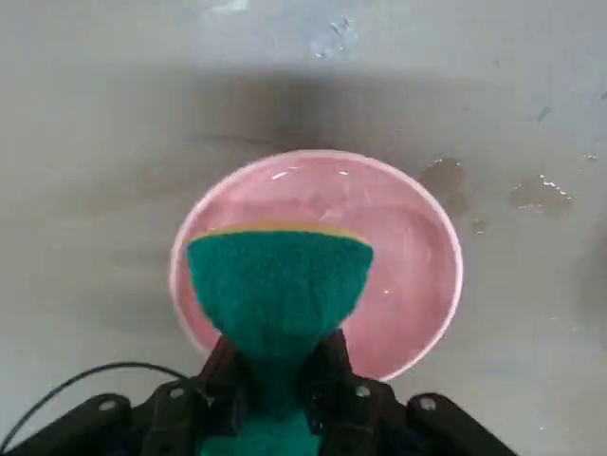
Find the depth of the sponge @ (277, 286). Tell me briefly.
Depth: 120 mm.
What depth does the camera see point (449, 283) at? Tell me briefly.
Close to 182 mm.
Depth check: is the pink bowl @ (417, 286) in front of point (86, 329) from the camera's point of view?
yes
Find the distance between point (397, 363) and the camera. Tell me briefly.
That's 193 mm.
Is point (474, 318) or point (330, 86) the nearer one? Tell me briefly.
The nearer one is point (330, 86).
